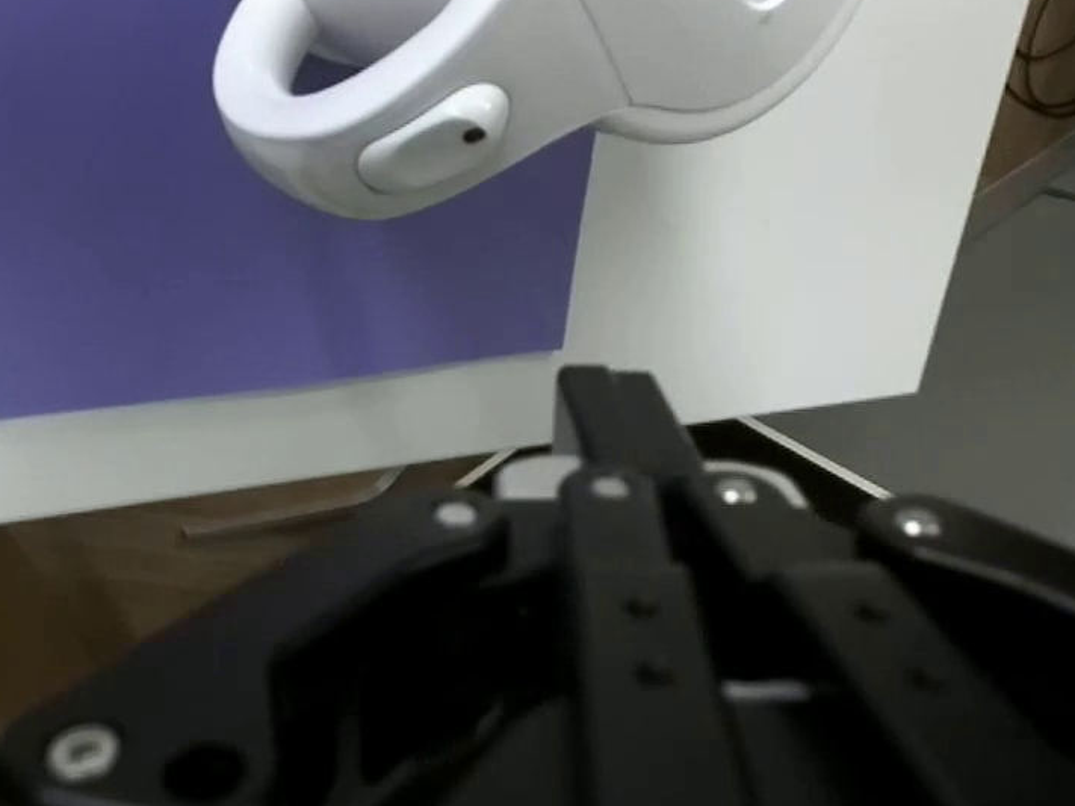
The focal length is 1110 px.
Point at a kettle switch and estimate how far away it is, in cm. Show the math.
Pixel: (431, 144)
Opposite edges: (364, 185), (508, 106)
Span in the image = sqrt((508 - 364)^2 + (185 - 106)^2) = 164 px
Actual span: about 3.8 cm
Depth = focal length * actual span / span in the image = 1110 * 3.8 / 164 = 25.7 cm
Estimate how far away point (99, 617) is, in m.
1.298
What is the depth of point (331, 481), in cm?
139.4
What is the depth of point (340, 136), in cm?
25.6
